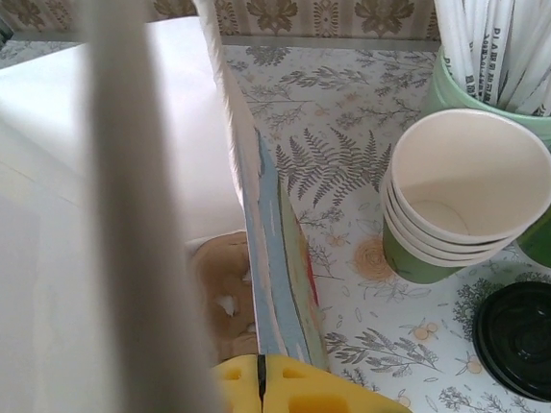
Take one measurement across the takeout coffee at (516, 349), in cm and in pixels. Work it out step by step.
True size ≈ 8.5 cm
Opposite edges: (516, 282), (516, 393)
Size in the image = 393 − 282 = 111 px
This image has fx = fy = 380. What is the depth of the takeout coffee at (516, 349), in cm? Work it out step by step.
Distance from the camera = focal length × true size ÷ size in the image = 380 × 8.5 ÷ 111 = 29.1 cm
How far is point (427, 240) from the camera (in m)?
0.24
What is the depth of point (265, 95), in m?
0.47
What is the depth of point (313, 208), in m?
0.40
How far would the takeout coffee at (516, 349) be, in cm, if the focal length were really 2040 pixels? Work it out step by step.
Distance from the camera = focal length × true size ÷ size in the image = 2040 × 8.5 ÷ 111 = 156.2 cm
